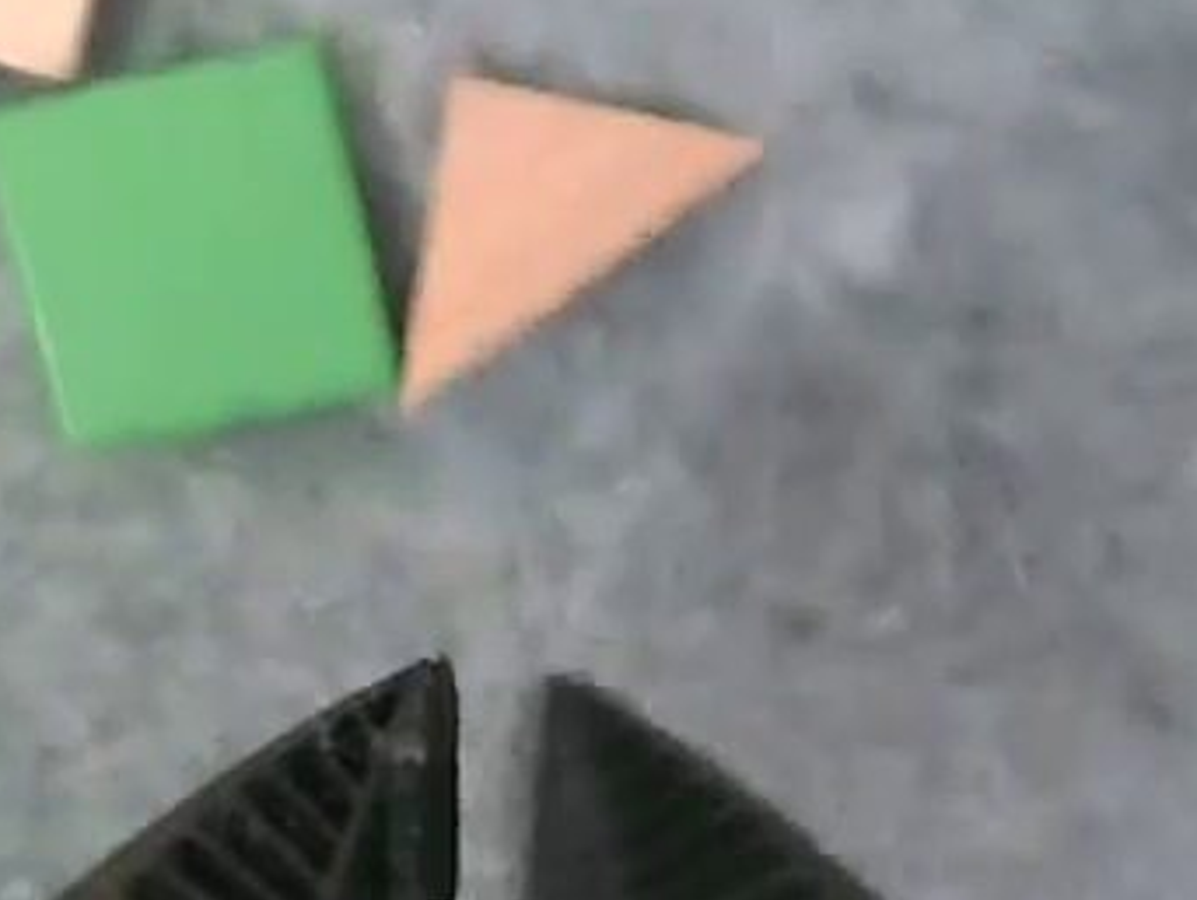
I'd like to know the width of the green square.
3.4 centimeters
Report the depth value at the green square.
15.9 centimeters
